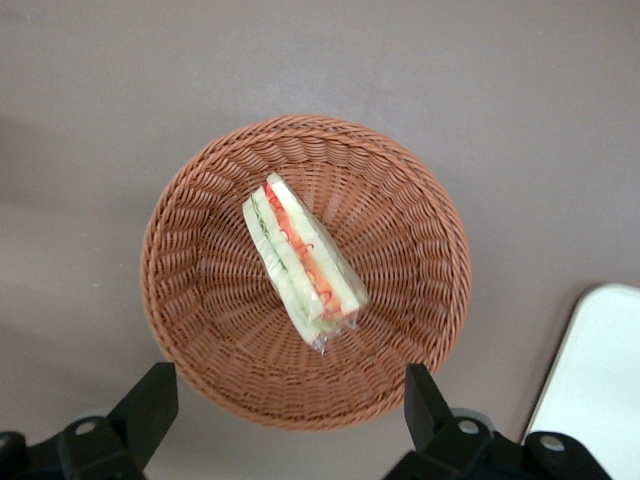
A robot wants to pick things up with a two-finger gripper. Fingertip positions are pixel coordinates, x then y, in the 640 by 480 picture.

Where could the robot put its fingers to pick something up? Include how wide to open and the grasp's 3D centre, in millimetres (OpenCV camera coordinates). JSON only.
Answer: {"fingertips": [[269, 309], [353, 254]], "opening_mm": 77, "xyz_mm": [-9, 28, 292]}

